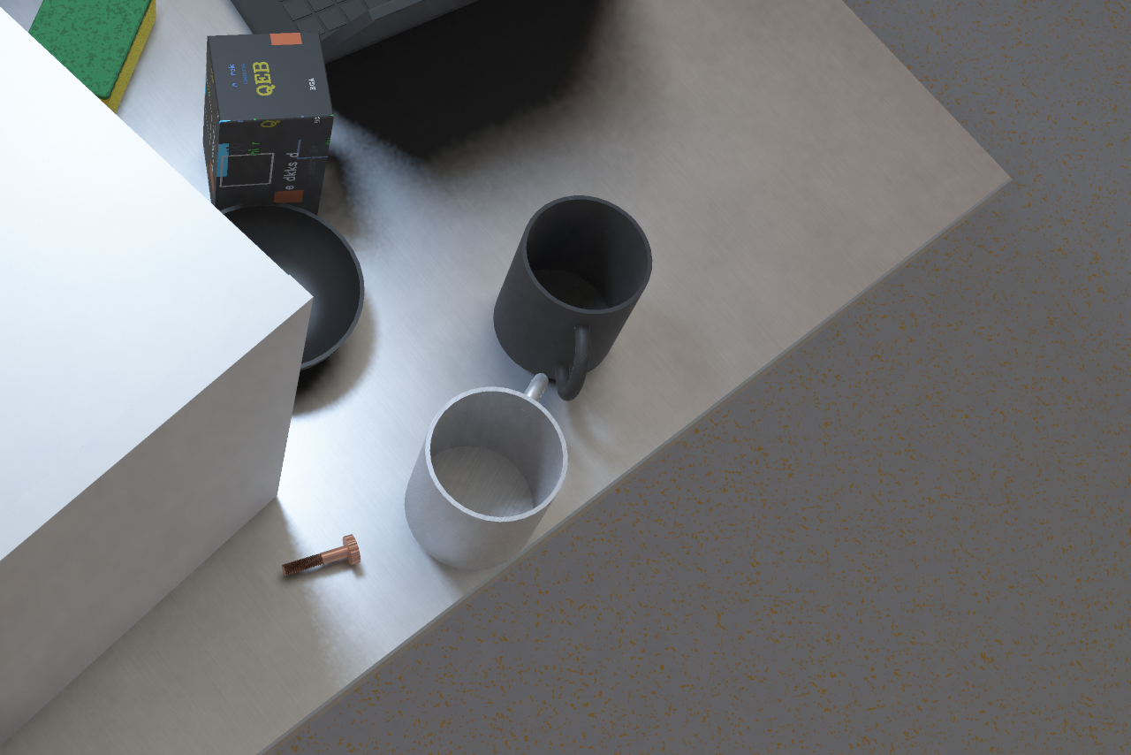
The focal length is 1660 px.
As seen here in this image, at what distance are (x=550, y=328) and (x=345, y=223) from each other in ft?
0.604

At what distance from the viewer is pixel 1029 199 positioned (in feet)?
8.166

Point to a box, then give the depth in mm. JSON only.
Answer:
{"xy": [266, 119], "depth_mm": 1051}

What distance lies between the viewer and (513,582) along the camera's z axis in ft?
6.775

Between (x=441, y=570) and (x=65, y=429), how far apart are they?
0.366 meters

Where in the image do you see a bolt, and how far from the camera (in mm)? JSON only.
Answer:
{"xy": [326, 557], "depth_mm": 1065}

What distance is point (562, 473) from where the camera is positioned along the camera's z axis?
3.385 feet

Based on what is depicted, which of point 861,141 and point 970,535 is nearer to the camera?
point 861,141

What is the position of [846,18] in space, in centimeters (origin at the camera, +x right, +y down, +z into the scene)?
(23.1, -29.5, 136.1)

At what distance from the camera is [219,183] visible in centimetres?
111.0

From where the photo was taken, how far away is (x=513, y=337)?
3.751ft

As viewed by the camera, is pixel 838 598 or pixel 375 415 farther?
pixel 838 598

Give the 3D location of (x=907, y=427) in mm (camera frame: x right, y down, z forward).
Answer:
(470, 69, 2280)

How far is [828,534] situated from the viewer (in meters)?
2.187

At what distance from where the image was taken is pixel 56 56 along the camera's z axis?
1140 millimetres

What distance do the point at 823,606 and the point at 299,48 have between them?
1285 millimetres

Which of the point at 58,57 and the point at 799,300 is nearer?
the point at 58,57

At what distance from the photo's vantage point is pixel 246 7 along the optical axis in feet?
4.015

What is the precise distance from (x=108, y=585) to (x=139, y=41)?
44.4 centimetres
